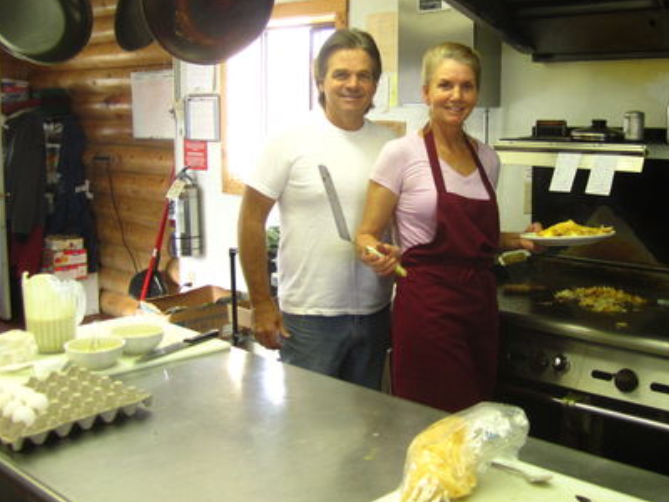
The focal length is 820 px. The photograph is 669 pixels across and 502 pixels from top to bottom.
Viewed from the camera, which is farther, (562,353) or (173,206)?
(173,206)

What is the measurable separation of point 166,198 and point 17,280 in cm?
186

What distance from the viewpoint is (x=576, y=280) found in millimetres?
2901

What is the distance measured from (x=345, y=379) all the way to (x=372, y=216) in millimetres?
531

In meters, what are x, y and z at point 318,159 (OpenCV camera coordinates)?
(-0.05, -0.27, 2.42)

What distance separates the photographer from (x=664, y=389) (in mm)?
2180

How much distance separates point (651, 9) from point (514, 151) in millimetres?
652

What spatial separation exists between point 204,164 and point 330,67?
272 centimetres

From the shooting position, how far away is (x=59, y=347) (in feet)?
6.83

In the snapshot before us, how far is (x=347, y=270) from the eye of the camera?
7.87 feet

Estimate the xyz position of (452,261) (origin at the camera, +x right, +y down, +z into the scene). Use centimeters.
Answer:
(33, 3, 230)

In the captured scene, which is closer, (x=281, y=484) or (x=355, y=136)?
(x=281, y=484)

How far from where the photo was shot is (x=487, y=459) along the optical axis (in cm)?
128

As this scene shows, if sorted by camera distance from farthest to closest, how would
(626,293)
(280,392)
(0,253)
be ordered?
(0,253) > (626,293) > (280,392)

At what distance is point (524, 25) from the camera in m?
2.95

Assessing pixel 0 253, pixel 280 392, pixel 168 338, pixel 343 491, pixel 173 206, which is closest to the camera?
pixel 343 491

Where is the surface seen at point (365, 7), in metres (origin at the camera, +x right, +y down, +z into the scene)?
(0.15, -1.15, 3.81)

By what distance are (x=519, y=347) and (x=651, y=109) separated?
1.02m

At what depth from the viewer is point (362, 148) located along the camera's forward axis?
246 cm

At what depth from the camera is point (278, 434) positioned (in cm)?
159

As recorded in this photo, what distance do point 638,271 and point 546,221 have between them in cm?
43

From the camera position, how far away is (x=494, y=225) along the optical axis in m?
2.36

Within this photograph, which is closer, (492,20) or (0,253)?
(492,20)
